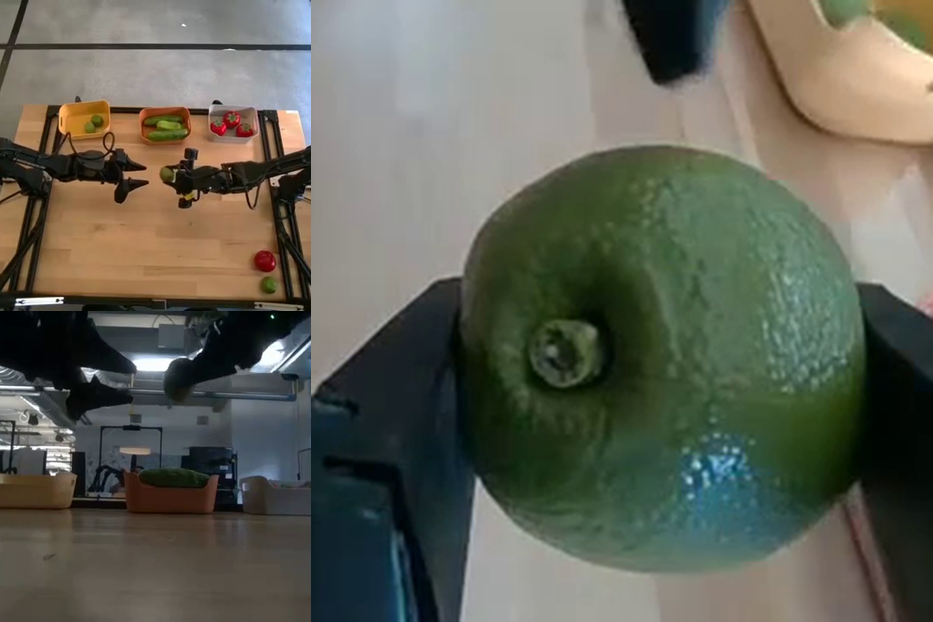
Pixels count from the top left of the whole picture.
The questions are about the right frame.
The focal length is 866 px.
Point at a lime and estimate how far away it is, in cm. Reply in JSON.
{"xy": [662, 396], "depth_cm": 7.9}
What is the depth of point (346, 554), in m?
0.06
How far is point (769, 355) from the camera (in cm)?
8.0
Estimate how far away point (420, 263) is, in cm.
32.1
